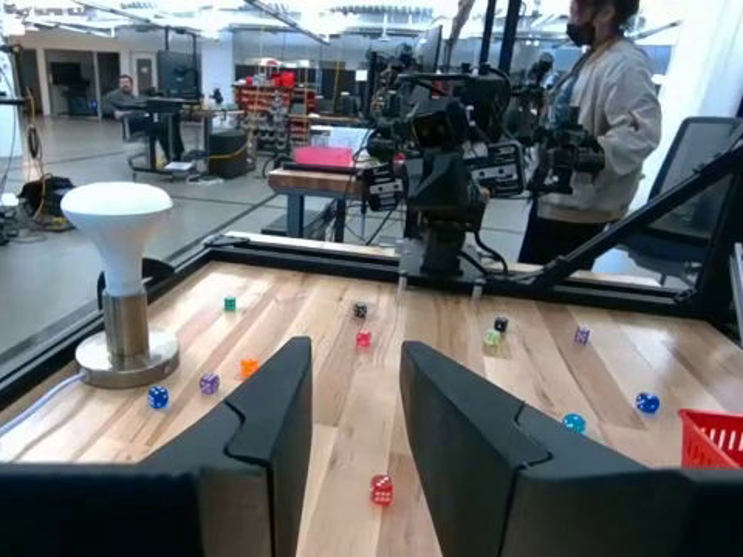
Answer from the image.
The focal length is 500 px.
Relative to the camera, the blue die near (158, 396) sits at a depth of 42 centimeters.
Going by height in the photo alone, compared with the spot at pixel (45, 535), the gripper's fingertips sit higher.
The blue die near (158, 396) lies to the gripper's left.
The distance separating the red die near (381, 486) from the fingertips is 27 centimeters.
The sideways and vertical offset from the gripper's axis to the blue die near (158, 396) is 14 centimeters to the left and 18 centimeters down.
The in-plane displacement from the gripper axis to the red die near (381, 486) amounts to 4 centimeters to the right and 19 centimeters down.
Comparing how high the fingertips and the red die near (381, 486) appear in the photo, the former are higher.
